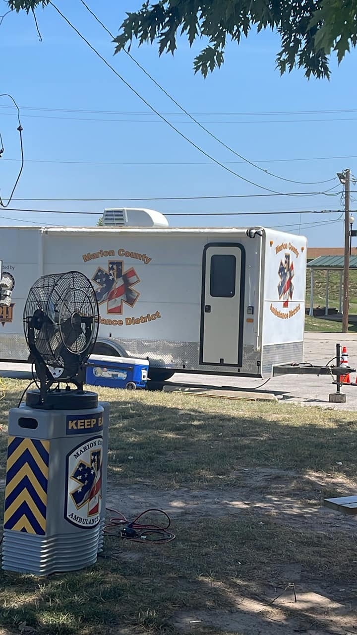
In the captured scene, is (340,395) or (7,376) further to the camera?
(7,376)

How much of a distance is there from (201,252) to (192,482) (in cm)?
695

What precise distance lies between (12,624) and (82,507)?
34.5 inches

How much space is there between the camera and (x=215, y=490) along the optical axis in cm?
651

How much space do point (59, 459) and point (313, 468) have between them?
12.4ft

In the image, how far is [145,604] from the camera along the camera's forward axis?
13.0 ft

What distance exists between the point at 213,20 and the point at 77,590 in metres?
3.68

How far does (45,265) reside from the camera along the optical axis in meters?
14.4

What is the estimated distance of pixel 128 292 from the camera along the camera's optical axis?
13.7 m

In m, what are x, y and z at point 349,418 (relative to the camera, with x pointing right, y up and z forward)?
(2.46, -1.45, 10.46)

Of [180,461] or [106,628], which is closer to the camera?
[106,628]

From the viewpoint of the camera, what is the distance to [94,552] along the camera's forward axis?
4570mm

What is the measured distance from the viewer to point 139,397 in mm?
11938

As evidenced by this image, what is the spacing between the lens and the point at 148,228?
13617 millimetres

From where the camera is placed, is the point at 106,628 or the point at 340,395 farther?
the point at 340,395

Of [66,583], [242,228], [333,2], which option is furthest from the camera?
[242,228]

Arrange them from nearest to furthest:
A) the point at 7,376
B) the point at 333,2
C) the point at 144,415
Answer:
the point at 333,2 < the point at 144,415 < the point at 7,376

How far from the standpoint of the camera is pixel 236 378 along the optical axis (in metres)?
17.3

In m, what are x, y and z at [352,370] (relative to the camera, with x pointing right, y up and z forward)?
(3.17, -0.97, 13.28)

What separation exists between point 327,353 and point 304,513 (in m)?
18.5

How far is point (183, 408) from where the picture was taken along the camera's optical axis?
36.5 ft

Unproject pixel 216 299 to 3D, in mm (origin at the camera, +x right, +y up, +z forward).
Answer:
(686, 314, 13016)

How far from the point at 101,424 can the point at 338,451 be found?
431cm
